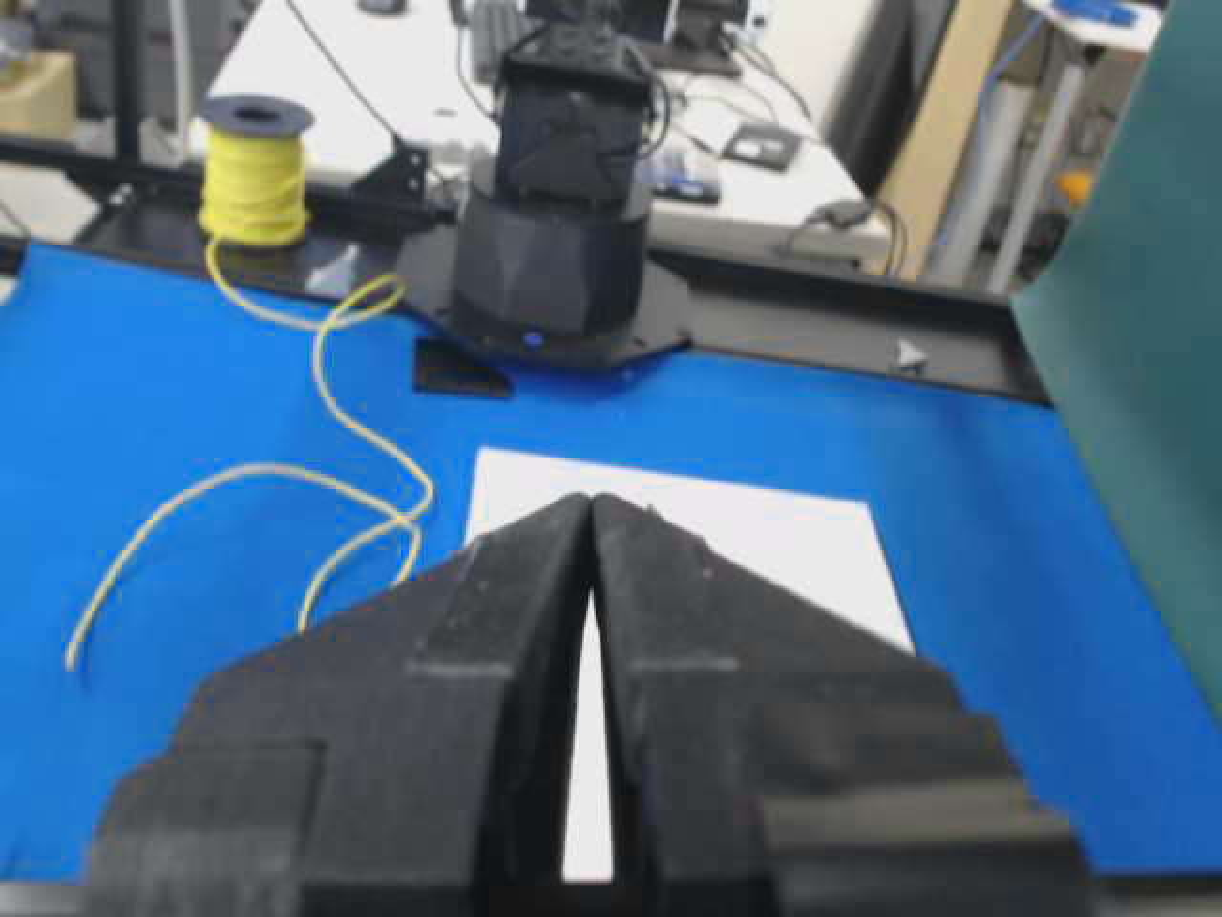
Estimate the yellow solder spool @ [258, 170]'s real width, not how big it looks in the image. Use cm. Leave out the unit.
6.3

how far away is the yellow solder spool @ [258, 170] from the camera in this shot
Use cm. Leave out the unit.
77.3

Tell me how long the yellow solder spool @ [258, 170] is, end to end. Use cm. Leave out the unit.
10.0

